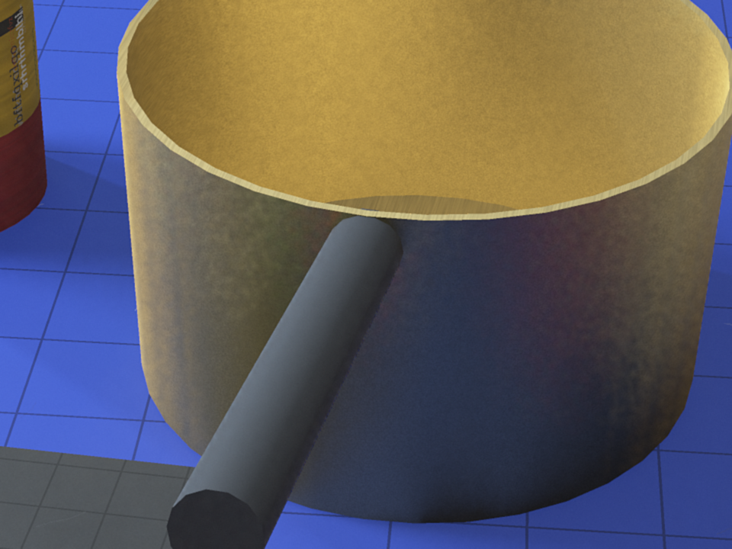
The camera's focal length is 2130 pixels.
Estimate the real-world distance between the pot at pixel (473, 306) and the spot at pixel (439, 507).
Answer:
8 cm
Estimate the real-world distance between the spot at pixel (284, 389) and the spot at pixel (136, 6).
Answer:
50 cm
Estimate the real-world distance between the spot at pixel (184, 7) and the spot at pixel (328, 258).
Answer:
19 cm
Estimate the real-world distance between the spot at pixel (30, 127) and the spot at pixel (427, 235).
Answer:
25 cm
